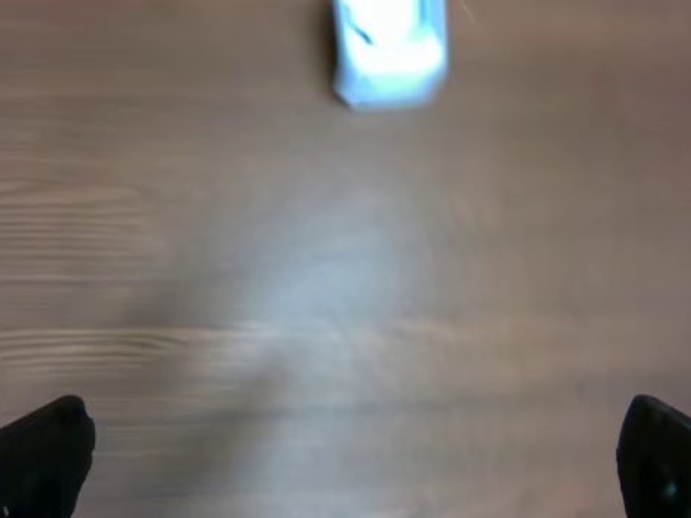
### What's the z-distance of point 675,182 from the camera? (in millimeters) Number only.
531

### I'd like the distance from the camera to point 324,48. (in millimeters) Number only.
465

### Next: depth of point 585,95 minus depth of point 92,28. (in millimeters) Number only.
107

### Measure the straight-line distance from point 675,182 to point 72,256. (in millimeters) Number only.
621

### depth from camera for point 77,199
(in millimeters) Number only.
389

